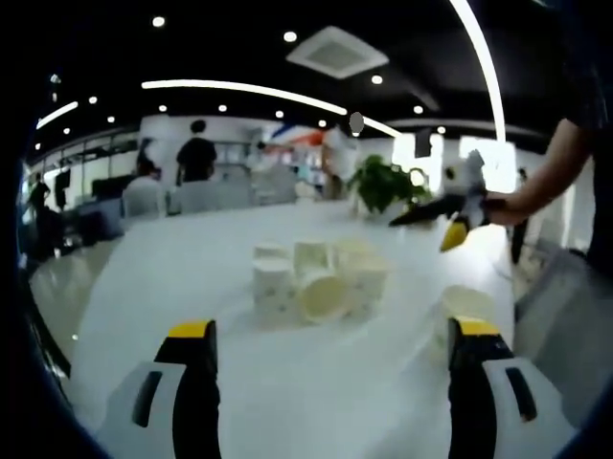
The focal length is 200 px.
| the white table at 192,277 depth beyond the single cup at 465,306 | 15.4 cm |
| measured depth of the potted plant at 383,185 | 82.6 cm |
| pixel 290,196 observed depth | 249.5 cm |
